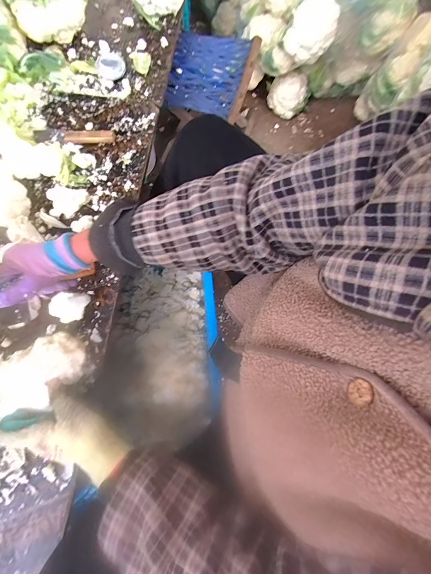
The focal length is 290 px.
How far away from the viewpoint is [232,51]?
2.690ft

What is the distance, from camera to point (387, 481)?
161mm

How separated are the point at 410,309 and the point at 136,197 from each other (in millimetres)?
529

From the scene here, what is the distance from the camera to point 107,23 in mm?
734

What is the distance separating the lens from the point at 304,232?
25.8 centimetres

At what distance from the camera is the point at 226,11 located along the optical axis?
1.190 m

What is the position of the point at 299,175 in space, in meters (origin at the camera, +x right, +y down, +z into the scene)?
(0.071, -0.095, 0.234)

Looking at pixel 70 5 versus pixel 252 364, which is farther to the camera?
pixel 70 5

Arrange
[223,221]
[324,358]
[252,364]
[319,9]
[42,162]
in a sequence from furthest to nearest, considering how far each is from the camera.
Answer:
[319,9], [42,162], [223,221], [252,364], [324,358]

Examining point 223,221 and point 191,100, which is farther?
point 191,100

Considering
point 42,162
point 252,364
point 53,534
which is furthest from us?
point 42,162

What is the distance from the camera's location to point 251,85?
108.0cm

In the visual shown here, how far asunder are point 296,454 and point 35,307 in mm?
459

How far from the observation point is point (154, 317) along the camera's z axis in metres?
0.751

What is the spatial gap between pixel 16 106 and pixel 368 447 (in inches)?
33.30

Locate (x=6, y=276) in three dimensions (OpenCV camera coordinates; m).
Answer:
(-0.296, -0.016, 0.410)

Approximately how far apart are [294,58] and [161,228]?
2.914 feet

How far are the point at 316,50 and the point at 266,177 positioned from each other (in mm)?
843

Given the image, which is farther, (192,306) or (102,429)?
(192,306)

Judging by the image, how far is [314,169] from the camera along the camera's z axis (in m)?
0.227

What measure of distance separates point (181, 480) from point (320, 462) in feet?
0.774

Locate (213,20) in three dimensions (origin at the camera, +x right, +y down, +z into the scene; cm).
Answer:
(-0.7, -123.8, 125.4)

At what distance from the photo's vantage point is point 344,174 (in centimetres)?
21.2
